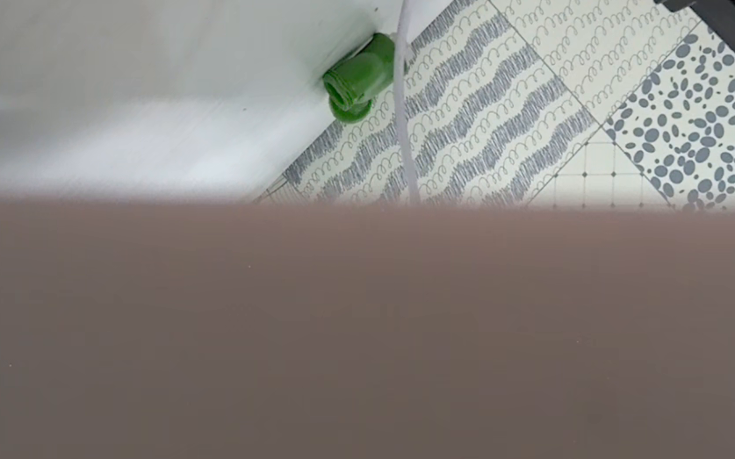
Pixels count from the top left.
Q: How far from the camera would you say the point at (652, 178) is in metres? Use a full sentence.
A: From where the picture was taken, the point at (652, 178) is about 0.764 m away.
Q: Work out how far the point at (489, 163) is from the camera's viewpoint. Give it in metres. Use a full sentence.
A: The point at (489, 163) appears at a camera distance of 0.772 m.
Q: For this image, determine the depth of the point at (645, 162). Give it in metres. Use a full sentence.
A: The distance between the lens and the point at (645, 162) is 0.761 m.
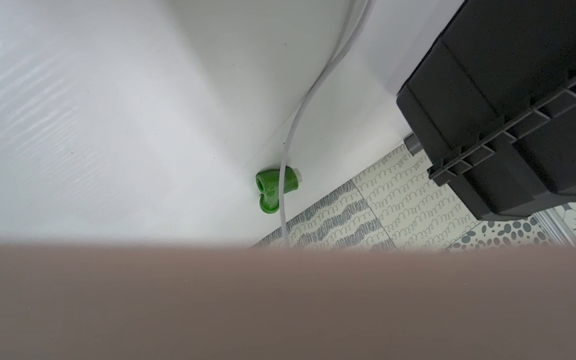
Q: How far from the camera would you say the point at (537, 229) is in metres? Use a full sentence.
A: From where the picture was taken, the point at (537, 229) is about 0.777 m away.
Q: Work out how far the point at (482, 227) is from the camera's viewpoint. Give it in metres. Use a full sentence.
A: The point at (482, 227) appears at a camera distance of 0.783 m.
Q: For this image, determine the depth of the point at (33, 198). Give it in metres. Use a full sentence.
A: The distance between the lens and the point at (33, 198) is 0.166 m.
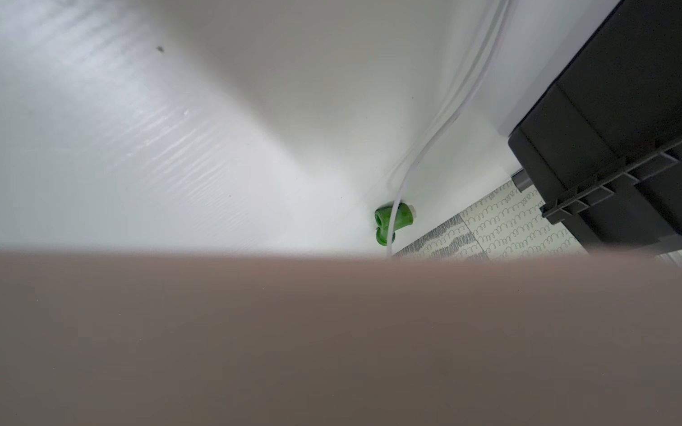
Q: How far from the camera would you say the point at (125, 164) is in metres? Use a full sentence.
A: From where the picture was taken, the point at (125, 164) is about 0.118 m away.
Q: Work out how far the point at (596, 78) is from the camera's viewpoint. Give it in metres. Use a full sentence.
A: The point at (596, 78) appears at a camera distance of 0.229 m.
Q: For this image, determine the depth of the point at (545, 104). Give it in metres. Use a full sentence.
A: The distance between the lens and the point at (545, 104) is 0.284 m.
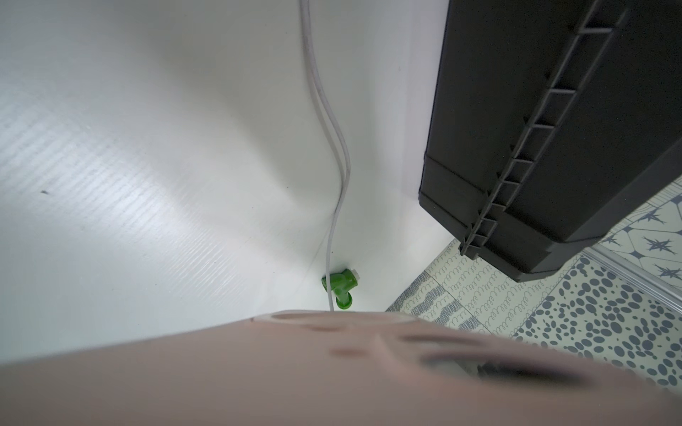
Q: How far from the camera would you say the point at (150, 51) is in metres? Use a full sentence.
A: From where the picture was taken, the point at (150, 51) is about 0.103 m away.
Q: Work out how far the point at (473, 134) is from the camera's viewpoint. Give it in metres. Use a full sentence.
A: The point at (473, 134) appears at a camera distance of 0.226 m.
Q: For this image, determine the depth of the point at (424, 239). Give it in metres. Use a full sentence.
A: The distance between the lens and the point at (424, 239) is 0.529 m.
